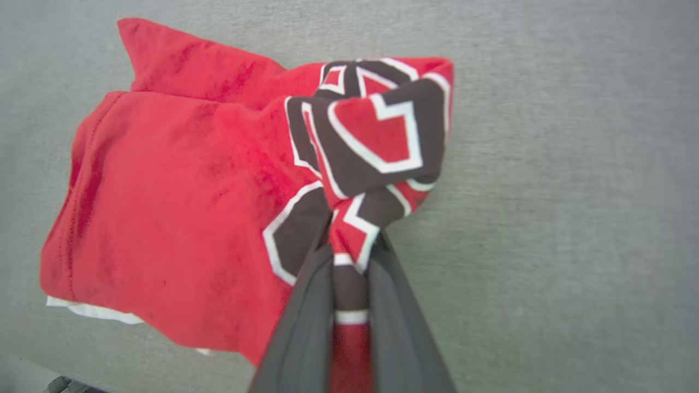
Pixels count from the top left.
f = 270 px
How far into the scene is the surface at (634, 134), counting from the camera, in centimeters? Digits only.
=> 12.9
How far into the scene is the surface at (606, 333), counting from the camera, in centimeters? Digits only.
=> 11.7
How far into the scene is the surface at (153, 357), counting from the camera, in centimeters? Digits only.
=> 16.4
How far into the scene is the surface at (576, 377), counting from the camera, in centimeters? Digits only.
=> 11.7
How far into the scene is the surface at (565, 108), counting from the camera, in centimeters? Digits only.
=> 13.7
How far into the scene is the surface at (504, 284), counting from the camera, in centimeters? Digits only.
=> 12.8
